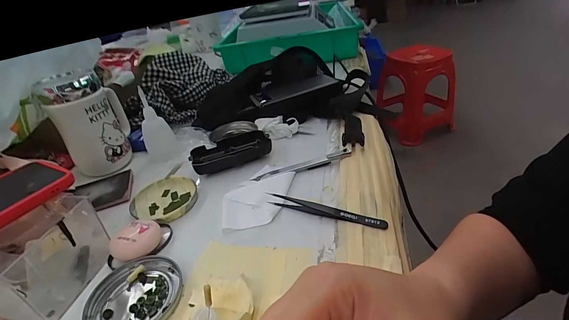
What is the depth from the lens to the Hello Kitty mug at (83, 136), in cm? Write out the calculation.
Opposite edges: (79, 99), (116, 172)
Real size across the view ≈ 12.1 cm
Apparent size = √((116 - 79)² + (172 - 99)²) = 82 px
Focal length ≈ 310 px
Depth = focal length · real size / apparent size = 310 · 12.1 / 82 = 45.7 cm
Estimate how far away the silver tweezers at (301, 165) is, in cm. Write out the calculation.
Opposite edges: (251, 180), (351, 151)
Real size across the view ≈ 13.6 cm
Apparent size = √((351 - 251)² + (180 - 151)²) = 104 px
Depth = focal length · real size / apparent size = 310 · 13.6 / 104 = 40.5 cm
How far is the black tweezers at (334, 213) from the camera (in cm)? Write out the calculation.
Opposite edges: (266, 193), (388, 223)
Real size across the view ≈ 13.2 cm
Apparent size = √((388 - 266)² + (223 - 193)²) = 126 px
Depth = focal length · real size / apparent size = 310 · 13.2 / 126 = 32.5 cm
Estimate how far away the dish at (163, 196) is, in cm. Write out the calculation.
Opposite edges: (131, 215), (197, 185)
Real size across the view ≈ 8.8 cm
Apparent size = √((197 - 131)² + (215 - 185)²) = 72 px
Depth = focal length · real size / apparent size = 310 · 8.8 / 72 = 37.9 cm
